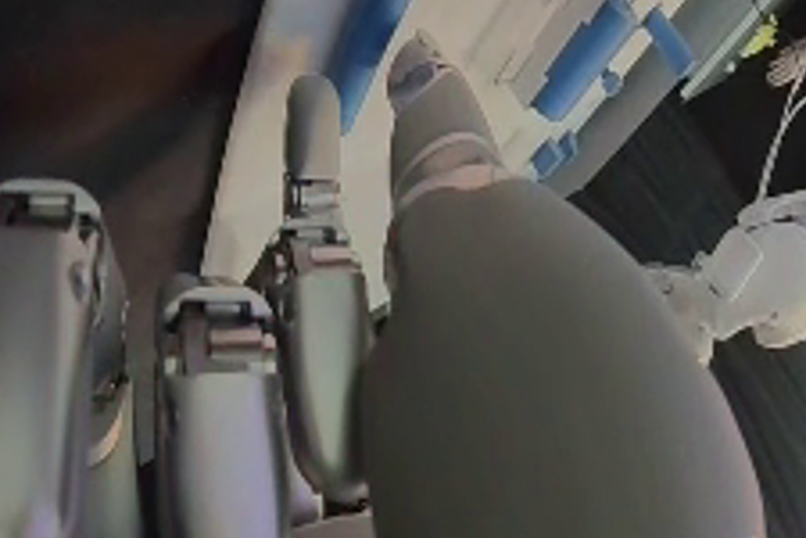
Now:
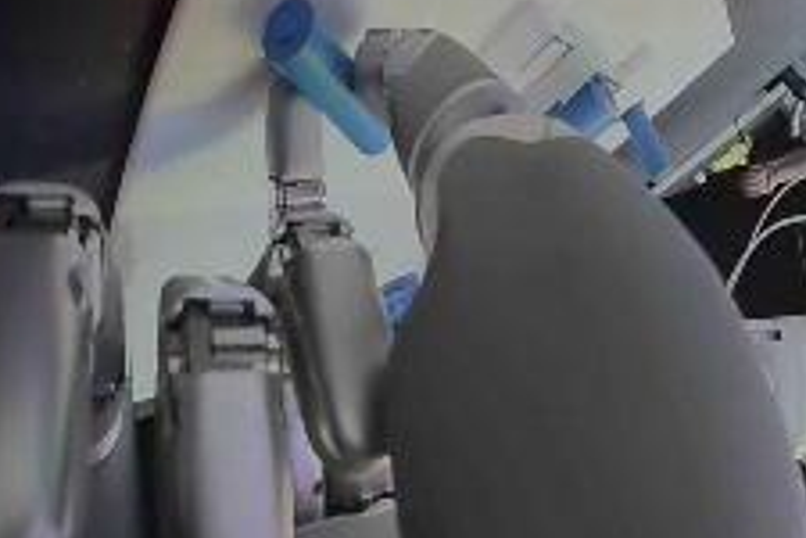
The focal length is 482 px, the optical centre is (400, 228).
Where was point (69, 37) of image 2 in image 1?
[173, 67]
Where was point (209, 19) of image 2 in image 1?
[287, 24]
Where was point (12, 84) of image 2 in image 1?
[126, 118]
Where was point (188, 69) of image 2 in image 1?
[272, 71]
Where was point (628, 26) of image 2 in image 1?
out of view
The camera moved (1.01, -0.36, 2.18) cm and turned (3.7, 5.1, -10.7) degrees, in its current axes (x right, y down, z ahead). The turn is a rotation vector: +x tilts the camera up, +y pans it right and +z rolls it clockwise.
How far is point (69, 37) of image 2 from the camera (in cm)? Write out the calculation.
Match in image 1: (173, 67)
Lens distortion: too large to triangulate
Depth ≈ 8.5 cm
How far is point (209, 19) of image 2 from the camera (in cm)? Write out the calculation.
Match in image 1: (287, 24)
Lens distortion: too large to triangulate
Depth ≈ 9.9 cm
